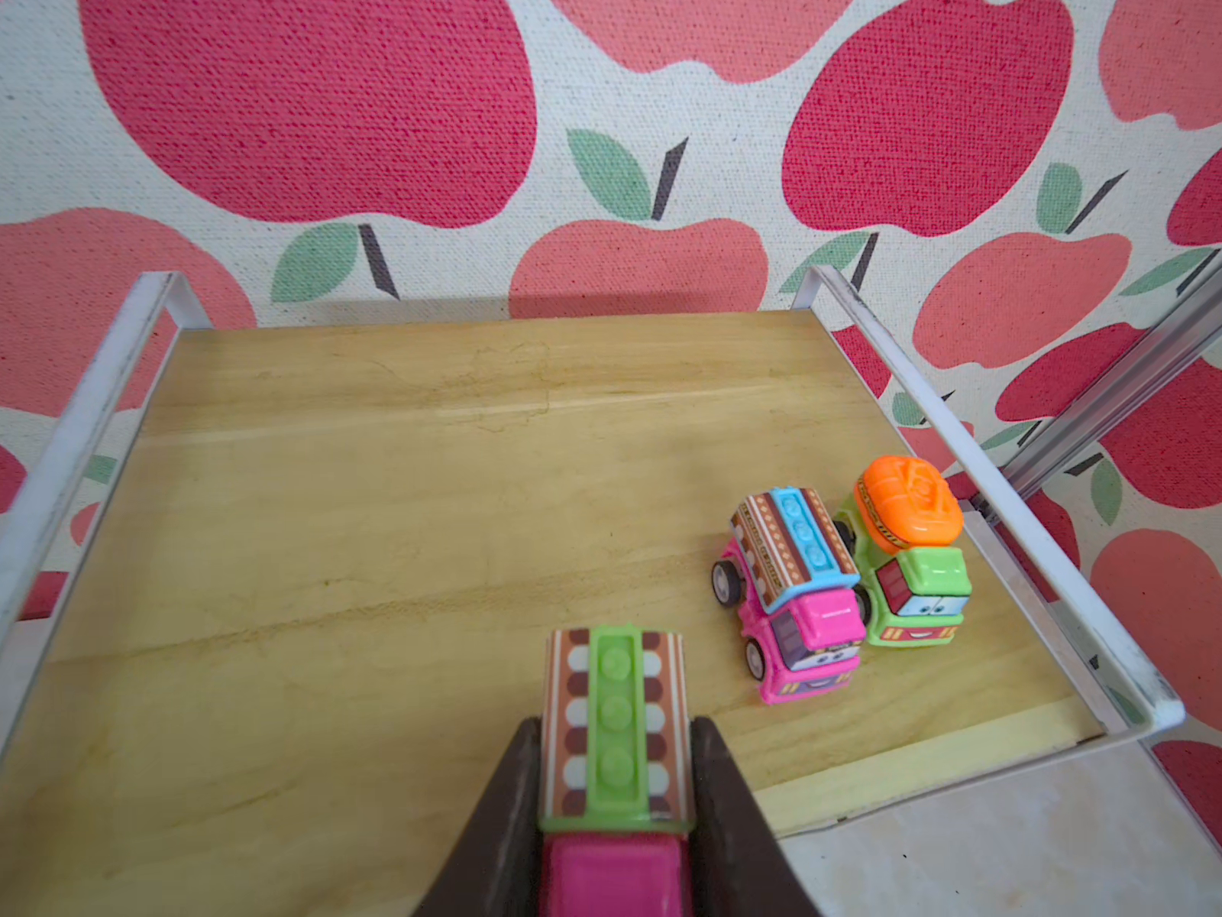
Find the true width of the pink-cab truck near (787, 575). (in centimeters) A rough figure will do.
4

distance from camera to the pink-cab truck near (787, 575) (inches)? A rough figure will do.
5

